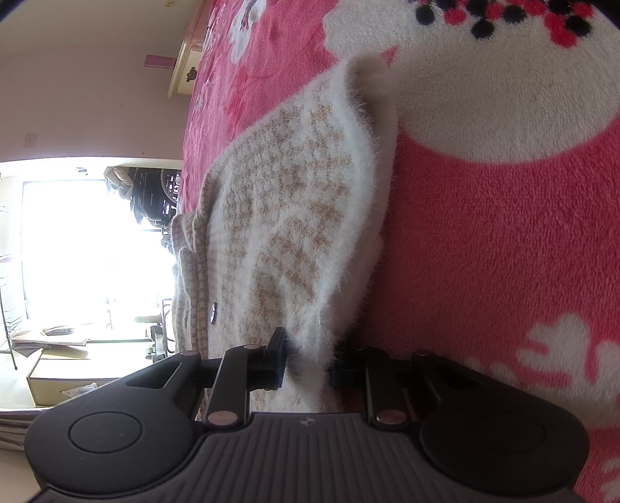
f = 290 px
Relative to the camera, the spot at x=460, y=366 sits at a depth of 7.9 centimeters.
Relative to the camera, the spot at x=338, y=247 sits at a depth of 11.3 centimeters.
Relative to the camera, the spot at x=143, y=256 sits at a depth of 285.8 centimeters.
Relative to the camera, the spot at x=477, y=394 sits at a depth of 6.0 centimeters.
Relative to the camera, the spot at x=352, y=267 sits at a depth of 10.6 centimeters.
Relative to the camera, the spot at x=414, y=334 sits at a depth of 10.8 centimeters.
